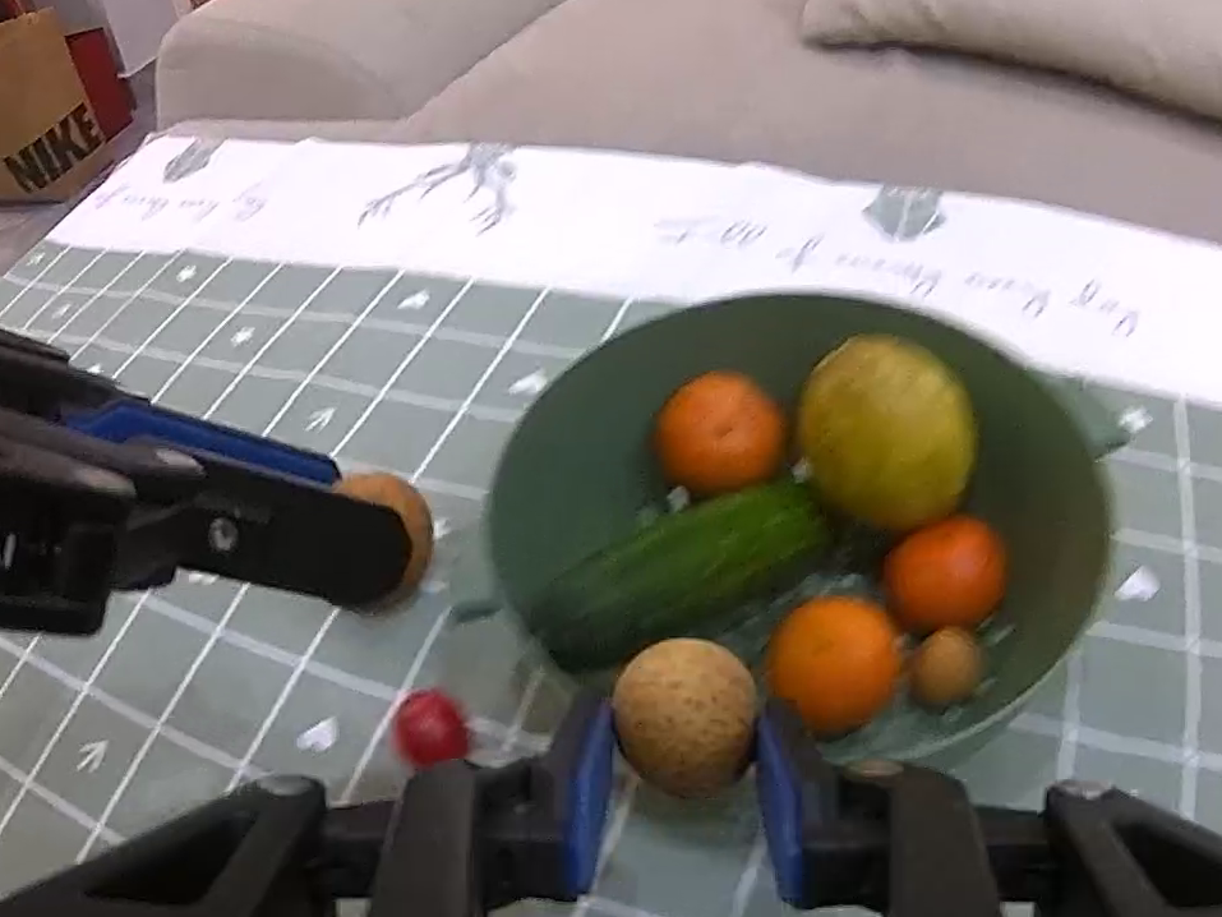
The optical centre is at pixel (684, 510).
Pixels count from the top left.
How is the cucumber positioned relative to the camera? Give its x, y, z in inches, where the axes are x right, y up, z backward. 0.2, -0.8, -11.6
